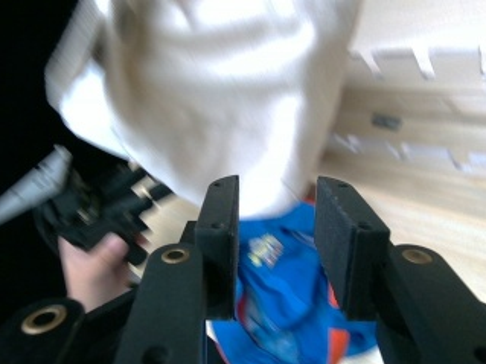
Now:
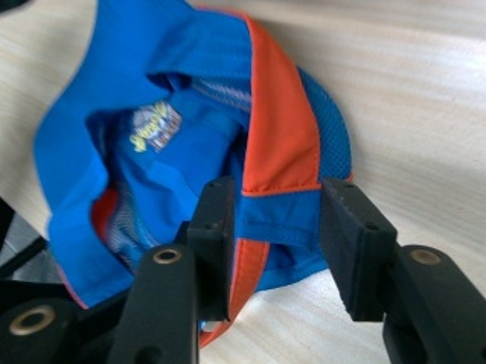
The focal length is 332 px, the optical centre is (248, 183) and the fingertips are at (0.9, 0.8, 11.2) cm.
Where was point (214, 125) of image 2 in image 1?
[309, 259]
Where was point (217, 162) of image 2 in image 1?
[311, 281]
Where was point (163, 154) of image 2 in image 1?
[275, 271]
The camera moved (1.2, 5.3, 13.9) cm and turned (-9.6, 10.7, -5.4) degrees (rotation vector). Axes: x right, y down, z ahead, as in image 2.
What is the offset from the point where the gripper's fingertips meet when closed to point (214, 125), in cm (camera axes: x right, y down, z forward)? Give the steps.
In image 1: (309, 259)
Lens distortion: small
With the camera's turn undone = (309, 259) rotated by (9.6, -10.7, 5.4) degrees = (241, 204)
Parallax in y = 204 - 125 = 79 px
Pixels from centre = 204 - 183 = 21 px
Depth = (focal length * move down - pixels from centre * move ahead) / parallax = (332 * 5.3 - 21 * 13.9) / 79 = (1759.6 - 291.9) / 79 = 1467.7 / 79 = 18.6 cm
Right of the camera = (x - centre x) * depth / focal length = (214 - 248) * 18.6 / 332 = -1.9 cm
Down from the camera = (y - centre y) * depth / focal length = (125 - 183) * 18.6 / 332 = -3.2 cm
Offset = (right, down, depth) - fingertips = (-1.9, -3.2, 18.6) - (0.9, 0.8, 11.2) = (-2.8, -4.0, 7.4) cm
If I closed now, would that point be between the fingertips? no
